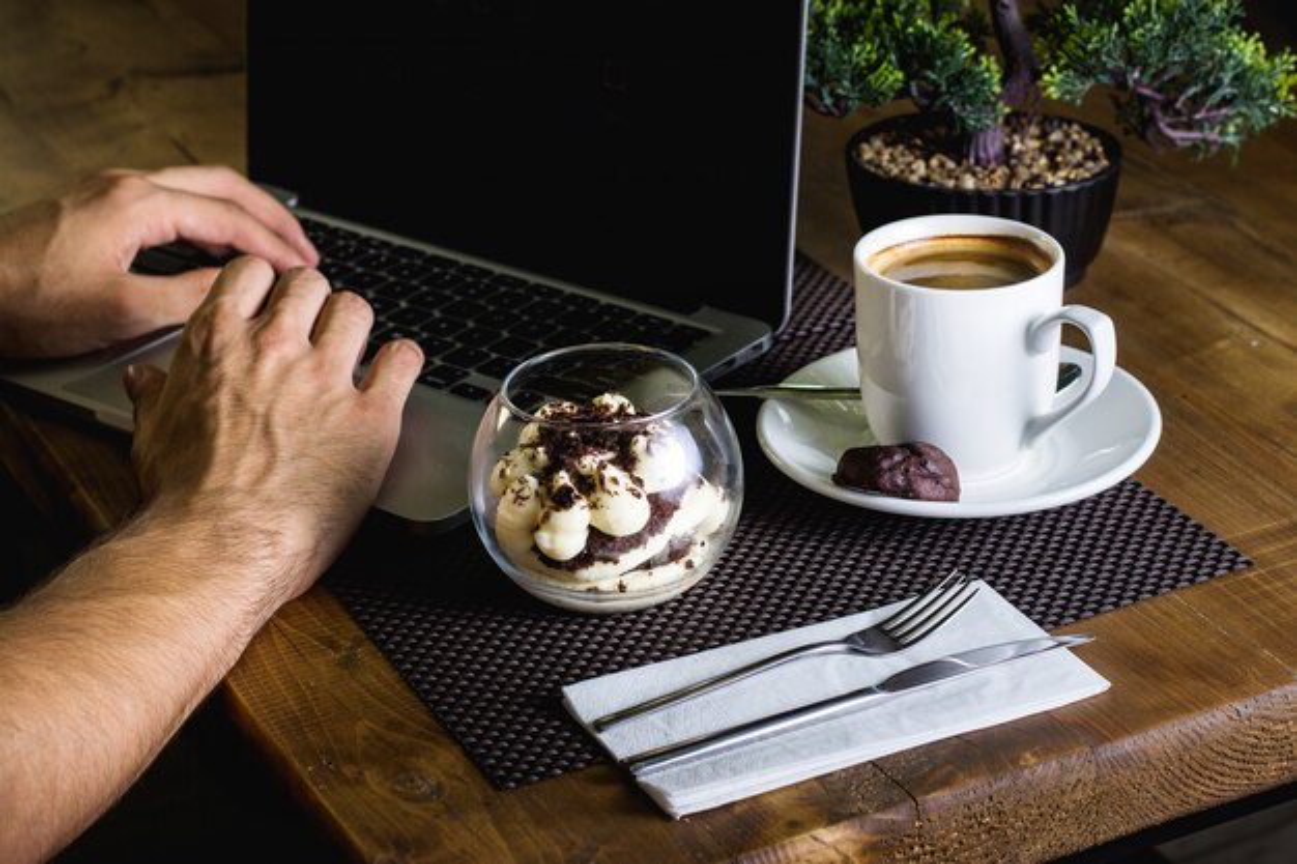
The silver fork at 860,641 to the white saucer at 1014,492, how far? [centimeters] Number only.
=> 11.5
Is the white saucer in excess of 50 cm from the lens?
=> yes
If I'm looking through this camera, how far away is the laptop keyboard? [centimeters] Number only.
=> 119.8
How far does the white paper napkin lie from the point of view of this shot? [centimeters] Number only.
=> 92.0
